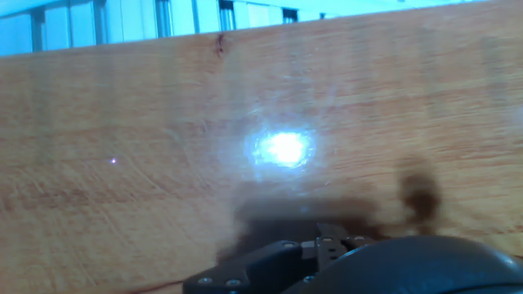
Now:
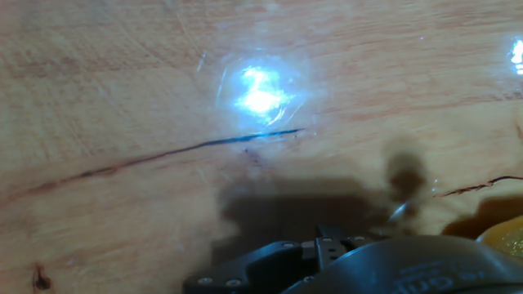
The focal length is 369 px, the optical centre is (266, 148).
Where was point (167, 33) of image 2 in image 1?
[173, 166]
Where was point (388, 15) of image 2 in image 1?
[387, 148]
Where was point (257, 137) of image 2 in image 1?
hidden
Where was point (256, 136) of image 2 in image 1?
hidden
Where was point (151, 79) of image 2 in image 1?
[156, 210]
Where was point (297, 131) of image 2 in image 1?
hidden
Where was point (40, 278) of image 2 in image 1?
out of view
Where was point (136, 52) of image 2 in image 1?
[142, 184]
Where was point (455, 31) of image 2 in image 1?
[455, 164]
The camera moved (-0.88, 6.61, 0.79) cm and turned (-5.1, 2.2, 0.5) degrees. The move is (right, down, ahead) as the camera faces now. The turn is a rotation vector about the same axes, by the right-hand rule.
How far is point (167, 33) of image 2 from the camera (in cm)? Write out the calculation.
In image 1: (173, 166)
Lens distortion: small
With the camera's turn undone = (173, 166) rotated by (5.1, -2.2, -0.5) degrees = (158, 134)
Shift in y = 134 - 33 = 101 px
Pixels from centre = 134 - 148 = -14 px
Depth = (focal length * move down - pixels from centre * move ahead) / shift = (369 * 6.61 - (-14) * 0.79) / 101 = (2439.09 - (-11.06)) / 101 = 2450.15 / 101 = 24.3 cm
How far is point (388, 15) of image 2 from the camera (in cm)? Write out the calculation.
In image 1: (387, 148)
Lens distortion: small
With the camera's turn undone = (387, 148) rotated by (5.1, -2.2, -0.5) degrees = (372, 114)
Shift in y = 114 - 15 = 99 px
Pixels from centre = 114 - 148 = -34 px
Depth = (focal length * move down - pixels from centre * move ahead) / shift = (369 * 6.61 - (-34) * 0.79) / 99 = (2439.09 - (-26.86)) / 99 = 2465.95 / 99 = 24.9 cm
